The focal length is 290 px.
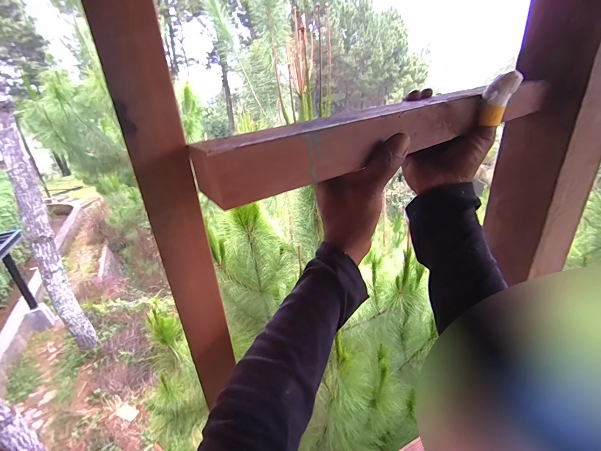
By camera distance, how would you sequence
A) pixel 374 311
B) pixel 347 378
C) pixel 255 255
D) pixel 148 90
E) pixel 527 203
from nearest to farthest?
pixel 148 90 < pixel 527 203 < pixel 347 378 < pixel 255 255 < pixel 374 311

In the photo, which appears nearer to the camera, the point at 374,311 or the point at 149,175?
the point at 149,175

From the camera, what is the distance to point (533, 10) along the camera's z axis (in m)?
0.381

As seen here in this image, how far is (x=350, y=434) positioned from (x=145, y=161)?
155.8cm

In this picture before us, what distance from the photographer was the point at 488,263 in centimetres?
35.0

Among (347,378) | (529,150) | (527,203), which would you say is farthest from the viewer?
(347,378)

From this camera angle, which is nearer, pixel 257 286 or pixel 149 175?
pixel 149 175

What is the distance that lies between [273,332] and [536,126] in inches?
18.48

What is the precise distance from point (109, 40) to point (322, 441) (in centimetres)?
159.3

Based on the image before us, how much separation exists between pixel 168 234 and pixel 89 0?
166mm

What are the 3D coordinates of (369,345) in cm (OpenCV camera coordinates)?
(45.1, 79.0, 187.2)

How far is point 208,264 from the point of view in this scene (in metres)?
0.279

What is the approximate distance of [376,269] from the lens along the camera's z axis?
1.688 metres

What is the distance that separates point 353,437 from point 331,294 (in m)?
1.425

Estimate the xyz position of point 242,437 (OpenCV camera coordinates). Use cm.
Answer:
(-4.8, 17.8, 24.0)

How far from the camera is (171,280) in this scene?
0.880 ft

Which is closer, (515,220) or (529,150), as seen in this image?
(529,150)

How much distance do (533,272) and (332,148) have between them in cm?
53.0

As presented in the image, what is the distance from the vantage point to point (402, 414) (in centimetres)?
133.7

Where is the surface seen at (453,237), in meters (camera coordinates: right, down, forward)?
(0.194, 0.016, 0.362)

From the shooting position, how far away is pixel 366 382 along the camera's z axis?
4.251ft

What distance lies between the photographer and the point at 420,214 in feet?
1.224

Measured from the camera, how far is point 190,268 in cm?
27.2
